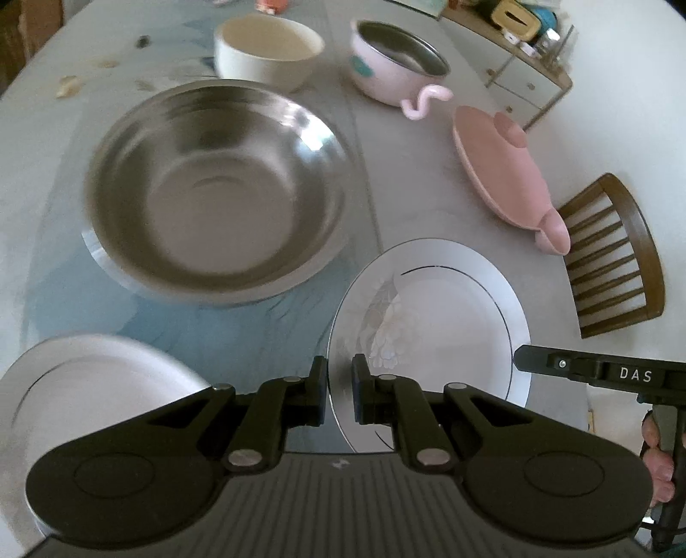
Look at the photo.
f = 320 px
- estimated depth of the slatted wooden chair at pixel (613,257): 72.8 cm
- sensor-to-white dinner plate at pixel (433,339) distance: 18.5 cm
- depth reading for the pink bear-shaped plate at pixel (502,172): 38.1 cm
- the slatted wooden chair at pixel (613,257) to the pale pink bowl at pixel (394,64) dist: 93.0 cm
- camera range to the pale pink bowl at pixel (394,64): 27.4 cm
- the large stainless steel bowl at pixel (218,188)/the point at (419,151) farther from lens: The point at (419,151)
